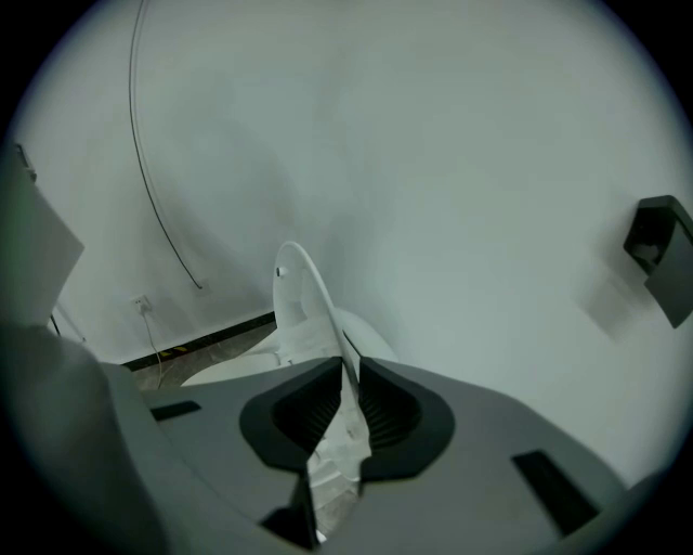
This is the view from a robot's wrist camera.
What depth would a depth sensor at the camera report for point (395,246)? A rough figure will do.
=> 0.48 metres
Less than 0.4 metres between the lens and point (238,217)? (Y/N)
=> N
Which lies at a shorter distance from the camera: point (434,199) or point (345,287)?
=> Point (434,199)
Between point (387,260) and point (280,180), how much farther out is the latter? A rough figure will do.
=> 0.14 metres
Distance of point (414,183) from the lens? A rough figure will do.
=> 0.37 metres
